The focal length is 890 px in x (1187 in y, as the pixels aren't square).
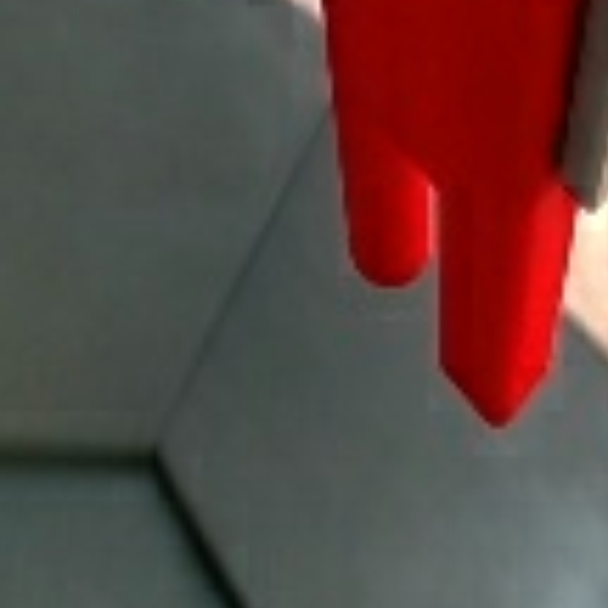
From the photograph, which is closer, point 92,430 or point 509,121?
point 509,121

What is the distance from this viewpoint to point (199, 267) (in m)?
0.448

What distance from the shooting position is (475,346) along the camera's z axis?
171 millimetres

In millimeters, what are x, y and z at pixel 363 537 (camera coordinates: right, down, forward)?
(27, 76, 393)

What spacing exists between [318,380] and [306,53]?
6.66 inches

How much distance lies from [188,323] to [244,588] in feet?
0.338

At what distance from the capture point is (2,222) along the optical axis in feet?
1.189

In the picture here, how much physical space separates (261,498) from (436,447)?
8.2 cm

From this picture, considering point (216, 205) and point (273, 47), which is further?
point (273, 47)

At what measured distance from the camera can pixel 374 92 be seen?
0.493ft

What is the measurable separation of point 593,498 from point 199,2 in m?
0.268

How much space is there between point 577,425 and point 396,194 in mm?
270

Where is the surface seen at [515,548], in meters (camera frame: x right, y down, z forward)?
(0.093, 0.080, 0.386)

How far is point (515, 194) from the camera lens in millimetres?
132

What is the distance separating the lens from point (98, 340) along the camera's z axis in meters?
0.397

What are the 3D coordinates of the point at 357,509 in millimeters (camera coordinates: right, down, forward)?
(25, 68, 400)

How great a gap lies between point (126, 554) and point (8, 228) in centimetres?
11.0

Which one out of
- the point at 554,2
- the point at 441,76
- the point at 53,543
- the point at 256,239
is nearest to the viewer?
the point at 554,2

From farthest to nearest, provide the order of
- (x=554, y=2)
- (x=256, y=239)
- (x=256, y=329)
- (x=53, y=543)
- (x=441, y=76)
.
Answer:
(x=256, y=239) → (x=256, y=329) → (x=53, y=543) → (x=441, y=76) → (x=554, y=2)

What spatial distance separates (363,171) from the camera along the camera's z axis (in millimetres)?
175

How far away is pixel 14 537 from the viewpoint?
1.134 ft

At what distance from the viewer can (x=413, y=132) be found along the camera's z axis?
0.478ft

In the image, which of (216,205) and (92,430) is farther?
(216,205)
